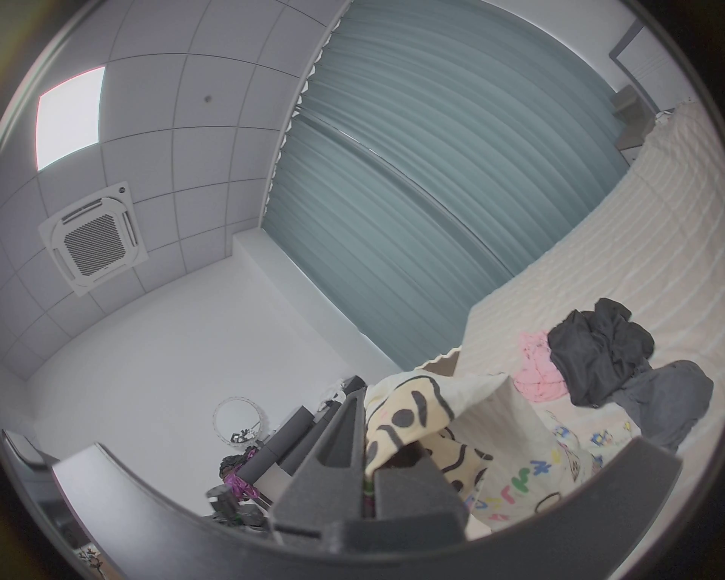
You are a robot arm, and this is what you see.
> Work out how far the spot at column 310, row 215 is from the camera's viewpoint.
2068 millimeters, roughly.
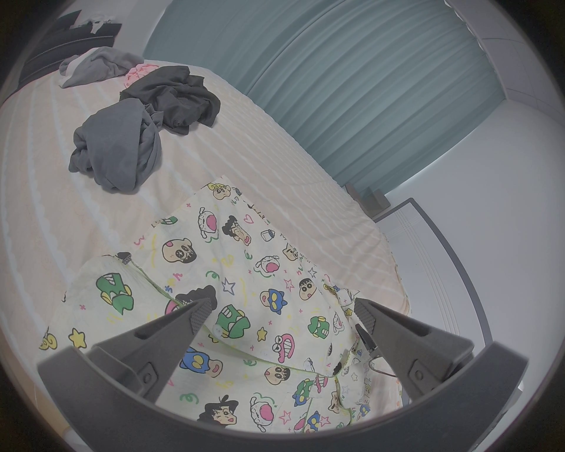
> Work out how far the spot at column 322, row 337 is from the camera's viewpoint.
249 millimeters, roughly.
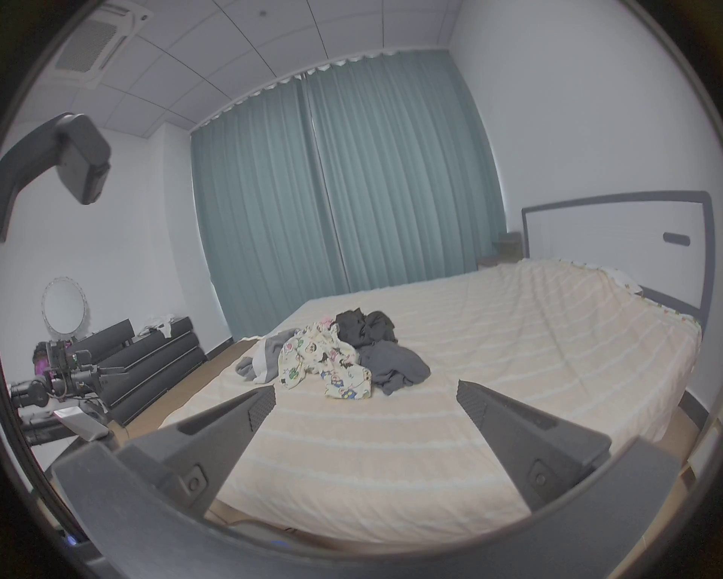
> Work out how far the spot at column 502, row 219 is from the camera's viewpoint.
1584 millimeters, roughly.
